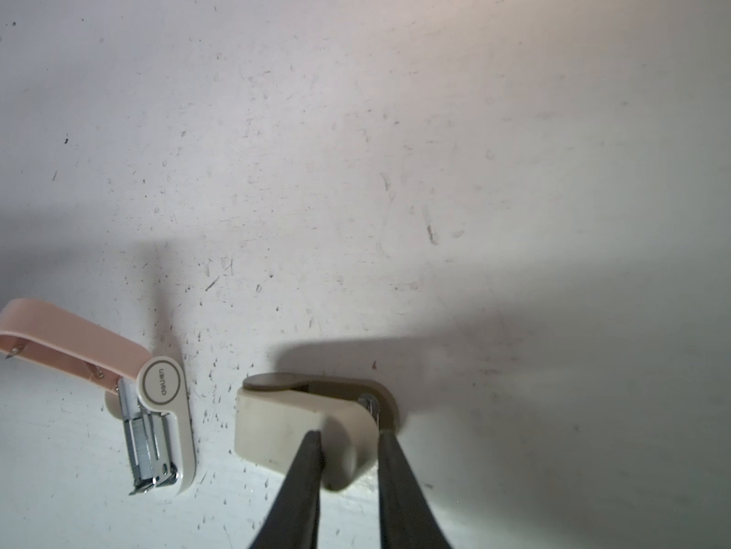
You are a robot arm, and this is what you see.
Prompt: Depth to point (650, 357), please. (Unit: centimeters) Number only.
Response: 10.7

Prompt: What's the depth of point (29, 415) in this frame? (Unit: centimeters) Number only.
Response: 20.7

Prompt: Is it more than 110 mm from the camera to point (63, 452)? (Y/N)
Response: Y.

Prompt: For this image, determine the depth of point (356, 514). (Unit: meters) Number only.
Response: 0.132

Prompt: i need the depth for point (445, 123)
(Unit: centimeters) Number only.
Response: 13.6

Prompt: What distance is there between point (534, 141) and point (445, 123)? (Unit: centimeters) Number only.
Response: 3.6

